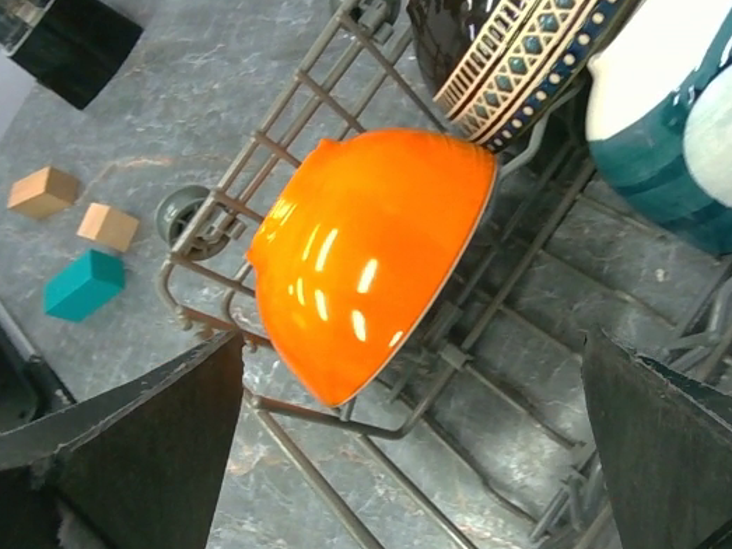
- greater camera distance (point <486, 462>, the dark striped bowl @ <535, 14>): point <486, 462>
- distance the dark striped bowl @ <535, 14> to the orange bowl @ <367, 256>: 94mm
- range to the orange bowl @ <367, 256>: 191mm
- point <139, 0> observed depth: 569mm
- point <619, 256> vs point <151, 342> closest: point <619, 256>
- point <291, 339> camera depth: 210mm
